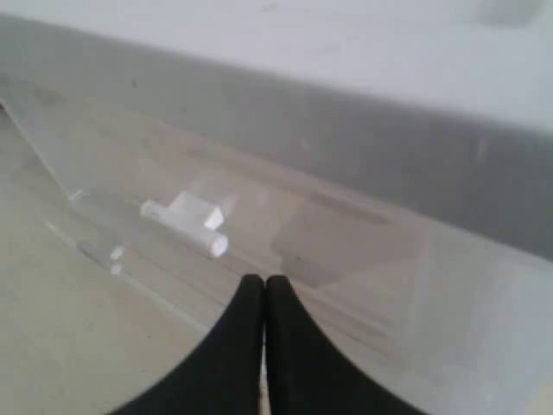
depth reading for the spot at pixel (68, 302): 13.1 inches.
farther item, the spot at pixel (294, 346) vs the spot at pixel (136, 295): The spot at pixel (136, 295).
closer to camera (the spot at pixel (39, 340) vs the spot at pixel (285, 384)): The spot at pixel (285, 384).
